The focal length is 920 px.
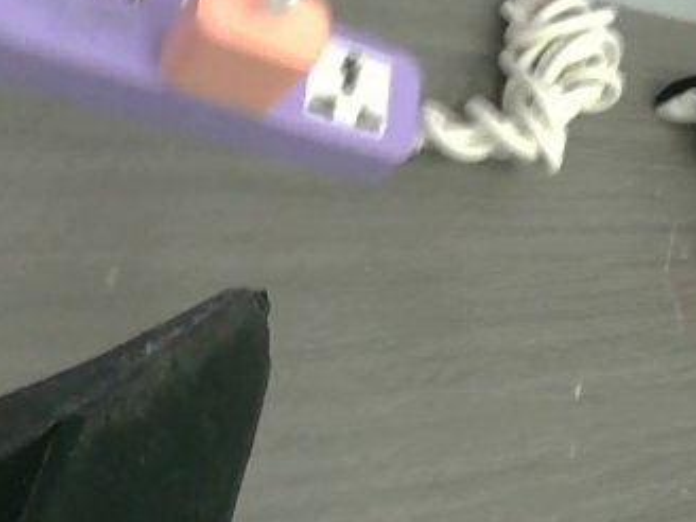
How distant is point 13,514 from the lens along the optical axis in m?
0.087

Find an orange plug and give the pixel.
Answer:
(247, 35)

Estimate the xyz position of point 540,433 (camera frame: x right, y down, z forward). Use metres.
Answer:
(0.082, 0.074, 0.391)

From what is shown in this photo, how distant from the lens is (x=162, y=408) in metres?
0.115

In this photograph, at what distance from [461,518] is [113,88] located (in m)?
0.204

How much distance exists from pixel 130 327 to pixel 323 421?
75 mm

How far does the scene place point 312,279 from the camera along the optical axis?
0.366 meters

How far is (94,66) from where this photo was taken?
1.054ft

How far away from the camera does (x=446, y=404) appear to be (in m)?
0.375

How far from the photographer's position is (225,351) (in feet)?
0.443

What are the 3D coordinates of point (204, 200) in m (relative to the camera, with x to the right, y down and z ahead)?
(-0.051, -0.023, 0.356)

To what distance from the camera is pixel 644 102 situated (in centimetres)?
48.2

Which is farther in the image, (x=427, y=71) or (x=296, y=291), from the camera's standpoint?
(x=427, y=71)

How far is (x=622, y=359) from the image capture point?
0.424m

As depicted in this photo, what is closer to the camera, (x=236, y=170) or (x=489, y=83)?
(x=236, y=170)

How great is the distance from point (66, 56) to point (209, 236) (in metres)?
0.078

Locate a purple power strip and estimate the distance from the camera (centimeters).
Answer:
(77, 15), 32.1 centimeters

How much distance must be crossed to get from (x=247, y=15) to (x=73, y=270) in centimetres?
10.4

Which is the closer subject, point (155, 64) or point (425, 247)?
point (155, 64)
